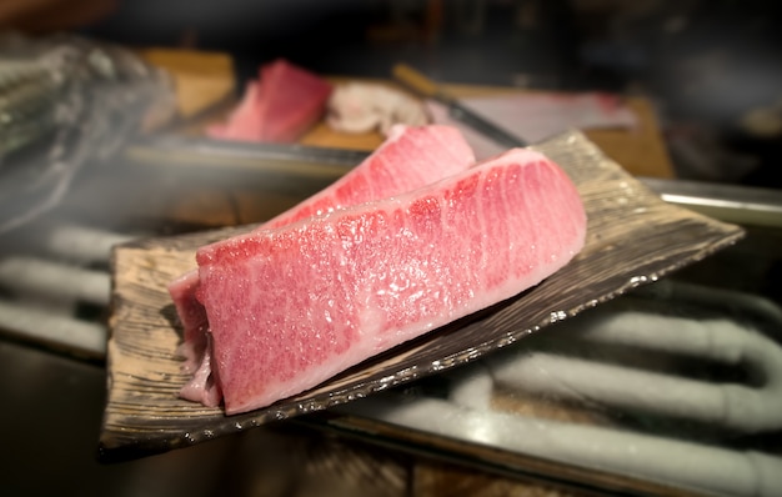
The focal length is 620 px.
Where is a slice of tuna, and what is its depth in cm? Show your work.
Pixel: (380, 272)
Endpoints: (215, 340), (579, 197)
Span in pixels = √((579 − 215)² + (340 − 197)²) = 391 px
Actual span ≈ 17.8 cm
Distance from the camera = focal length × actual span ÷ span in pixels = 620 × 17.8 ÷ 391 = 28.2 cm
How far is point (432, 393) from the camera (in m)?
0.297
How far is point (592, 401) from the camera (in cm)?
30.0
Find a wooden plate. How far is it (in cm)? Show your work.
Pixel: (579, 287)
Endpoints: (109, 382), (738, 227)
Span in pixels = √((738 − 109)² + (382 − 227)²) = 648 px
Actual span ≈ 31.3 cm
Distance from the camera = focal length × actual span ÷ span in pixels = 620 × 31.3 ÷ 648 = 29.9 cm
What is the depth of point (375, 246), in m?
0.286
